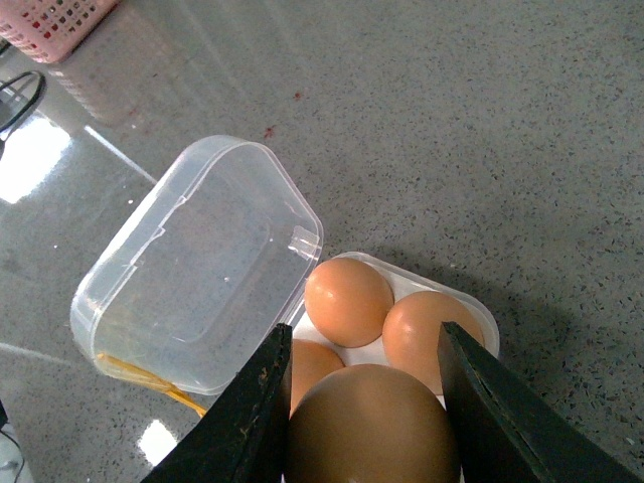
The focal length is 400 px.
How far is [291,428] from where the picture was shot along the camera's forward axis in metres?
0.084

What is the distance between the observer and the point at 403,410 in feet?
0.260

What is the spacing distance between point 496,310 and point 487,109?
0.473ft

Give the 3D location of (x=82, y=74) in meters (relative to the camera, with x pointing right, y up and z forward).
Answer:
(-0.409, 0.291, 0.673)

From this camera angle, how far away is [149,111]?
1.599 ft

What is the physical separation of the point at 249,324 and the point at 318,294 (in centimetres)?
8.2

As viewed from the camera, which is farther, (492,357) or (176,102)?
(176,102)

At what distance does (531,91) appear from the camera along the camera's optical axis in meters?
0.261

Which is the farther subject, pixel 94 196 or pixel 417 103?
pixel 94 196

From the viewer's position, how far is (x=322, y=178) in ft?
0.982

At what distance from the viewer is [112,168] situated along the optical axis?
0.455 m

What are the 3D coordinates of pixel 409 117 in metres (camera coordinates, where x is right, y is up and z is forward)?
(0.063, 0.095, 0.293)

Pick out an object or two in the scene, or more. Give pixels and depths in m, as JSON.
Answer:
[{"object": "pink basket", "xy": [50, 20], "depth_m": 0.691}, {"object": "egg", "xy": [369, 429], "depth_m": 0.076}, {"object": "box", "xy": [474, 311], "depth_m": 0.165}]

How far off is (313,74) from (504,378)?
13.87 inches

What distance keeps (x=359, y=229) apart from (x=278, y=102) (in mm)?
180

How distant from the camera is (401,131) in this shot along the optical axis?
0.290 m

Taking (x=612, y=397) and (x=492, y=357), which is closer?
(x=492, y=357)

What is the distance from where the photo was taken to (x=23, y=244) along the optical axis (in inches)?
18.13
